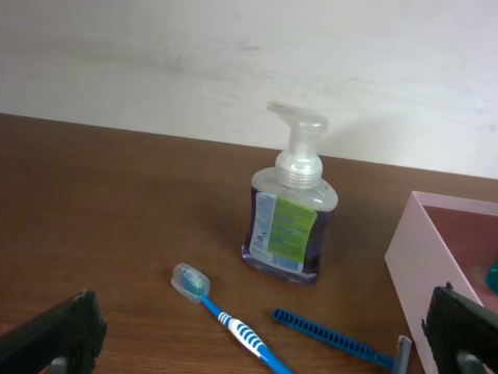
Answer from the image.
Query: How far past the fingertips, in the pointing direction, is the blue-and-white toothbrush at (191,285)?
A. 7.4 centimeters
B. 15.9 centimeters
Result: B. 15.9 centimeters
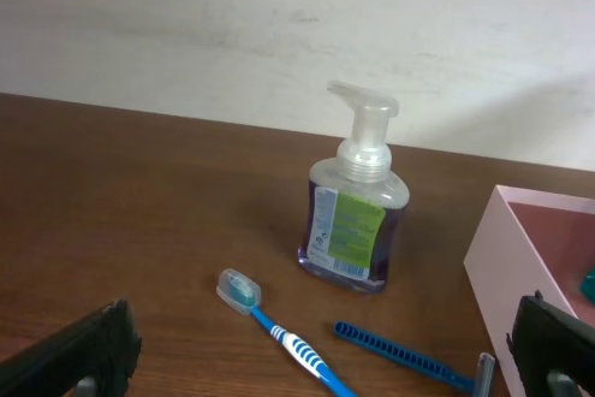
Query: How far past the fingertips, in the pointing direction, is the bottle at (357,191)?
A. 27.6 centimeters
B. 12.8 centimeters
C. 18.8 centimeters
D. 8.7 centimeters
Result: C. 18.8 centimeters
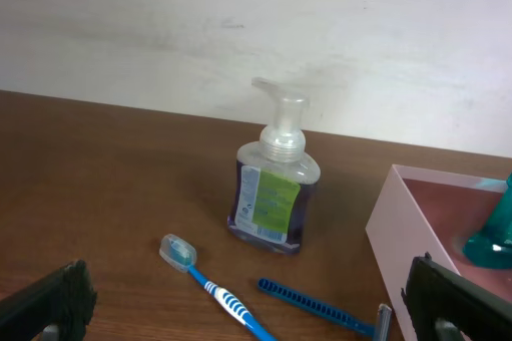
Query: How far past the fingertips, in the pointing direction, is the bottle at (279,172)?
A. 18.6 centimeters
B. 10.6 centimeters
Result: A. 18.6 centimeters
